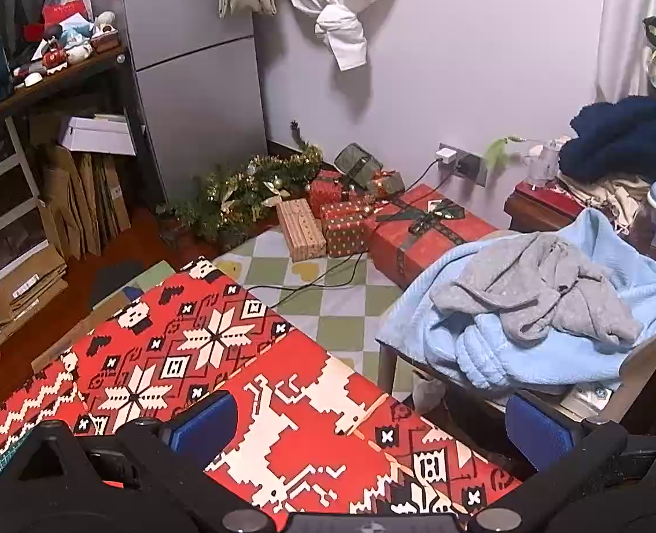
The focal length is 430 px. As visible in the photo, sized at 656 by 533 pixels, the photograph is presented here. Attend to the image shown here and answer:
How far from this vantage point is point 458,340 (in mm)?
491

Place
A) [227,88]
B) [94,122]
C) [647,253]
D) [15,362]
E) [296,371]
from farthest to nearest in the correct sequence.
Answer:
[227,88] > [94,122] > [15,362] > [647,253] > [296,371]

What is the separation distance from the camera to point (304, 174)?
5.477ft

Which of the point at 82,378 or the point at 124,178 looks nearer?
the point at 82,378

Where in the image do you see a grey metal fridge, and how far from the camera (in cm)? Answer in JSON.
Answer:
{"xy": [183, 54], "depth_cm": 136.9}

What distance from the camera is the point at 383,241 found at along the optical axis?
1183mm

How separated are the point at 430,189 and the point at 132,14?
116.9 centimetres

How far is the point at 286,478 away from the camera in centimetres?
38.3

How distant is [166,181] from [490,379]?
4.843 feet

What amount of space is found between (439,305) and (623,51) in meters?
0.68

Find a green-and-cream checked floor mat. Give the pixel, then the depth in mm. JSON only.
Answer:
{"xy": [328, 297], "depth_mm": 1294}

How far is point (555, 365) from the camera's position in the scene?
41.8 centimetres

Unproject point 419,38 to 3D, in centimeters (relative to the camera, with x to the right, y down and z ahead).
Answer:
(25.0, -67.7, 111.4)

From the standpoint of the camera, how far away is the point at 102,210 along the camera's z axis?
4.993 ft

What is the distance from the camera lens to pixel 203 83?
1.49 meters

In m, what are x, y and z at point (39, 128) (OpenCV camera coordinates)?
(-1.147, -0.552, 1.341)

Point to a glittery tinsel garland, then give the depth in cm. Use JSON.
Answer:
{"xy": [253, 187], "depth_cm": 160.1}

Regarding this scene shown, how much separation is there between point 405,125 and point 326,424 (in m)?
1.14

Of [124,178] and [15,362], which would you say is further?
[124,178]

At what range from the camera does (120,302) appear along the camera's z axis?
50.53 inches
